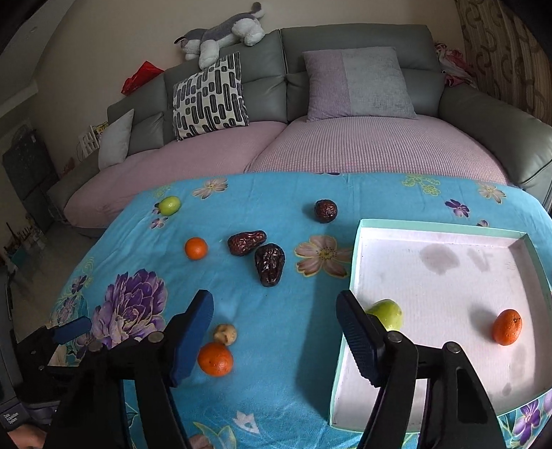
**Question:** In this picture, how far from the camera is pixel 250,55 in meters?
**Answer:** 0.858 metres.

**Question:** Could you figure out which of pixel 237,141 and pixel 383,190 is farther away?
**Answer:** Pixel 237,141.

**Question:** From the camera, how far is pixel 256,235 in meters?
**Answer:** 0.305 metres.

